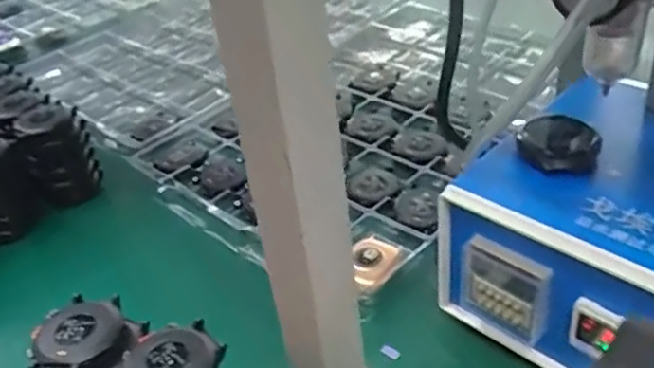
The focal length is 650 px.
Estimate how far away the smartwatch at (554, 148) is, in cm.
38.3
